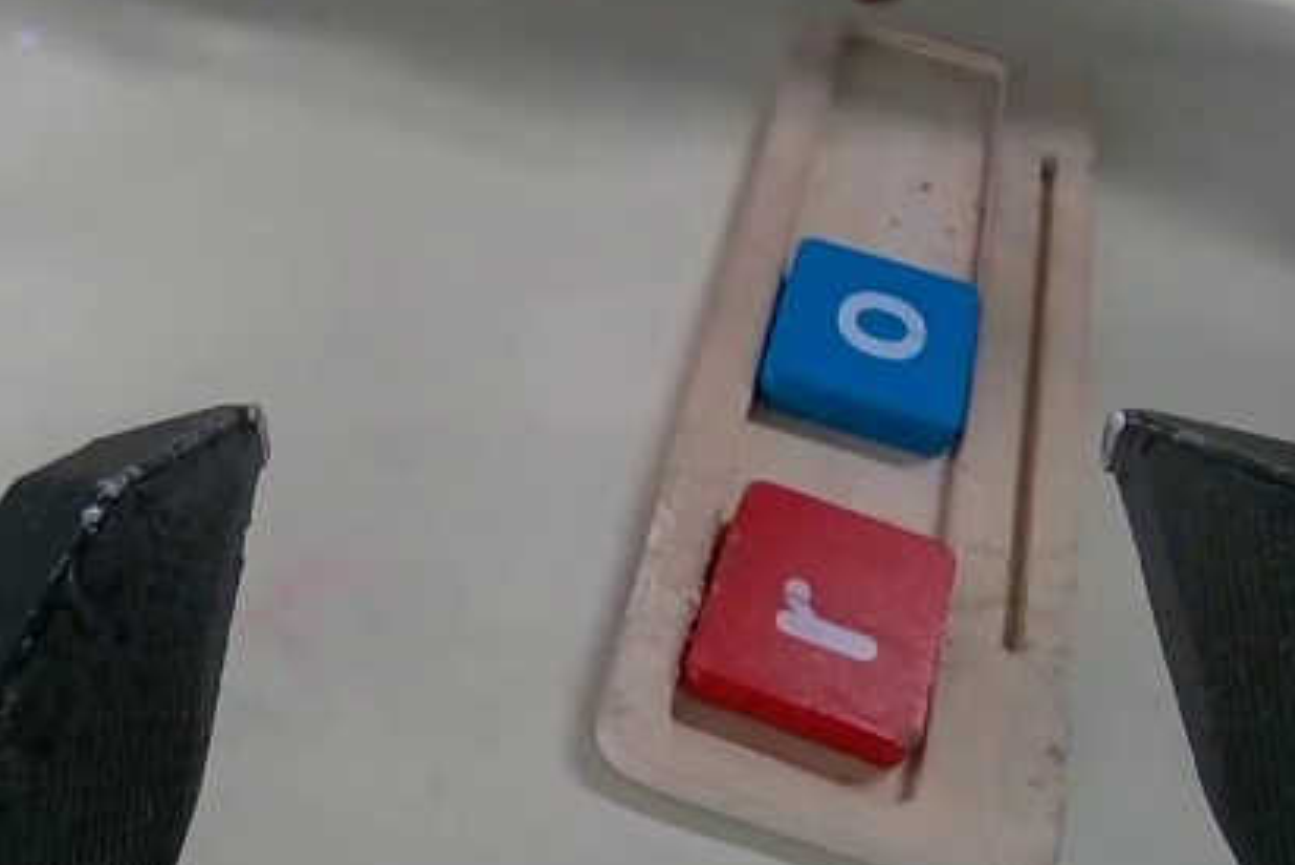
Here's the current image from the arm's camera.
If this photo were cropped to just its left half, would most of the wooden tray @ (935, 155) survive the crop? No
Set down on a tray, which would leave more free space on it, the blue block @ (872, 334) or the wooden tray @ (935, 155)? The blue block
Of the right or left border of the picture, which does the wooden tray @ (935, 155) sit away from? Left
If your backpack had only a little room left, which would be harder to squeeze in: the wooden tray @ (935, 155) or the blue block @ (872, 334)? The wooden tray
If a printed copy of the photo were rotated by 180 degrees once, where would the blue block @ (872, 334) be, right or left? Left
